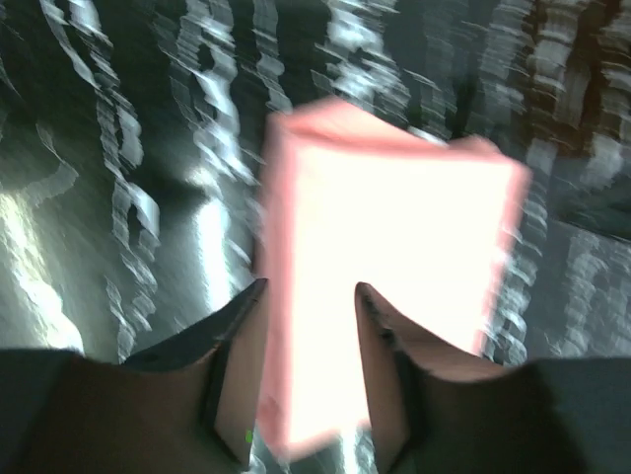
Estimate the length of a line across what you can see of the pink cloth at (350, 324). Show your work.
True span ≈ 27.4 cm
Edge pixels: (317, 448), (404, 132)
Apparent span = √((404 − 317)² + (448 − 132)²) = 328 px
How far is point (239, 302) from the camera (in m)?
0.117
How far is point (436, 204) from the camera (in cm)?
28.1
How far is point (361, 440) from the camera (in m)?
0.361
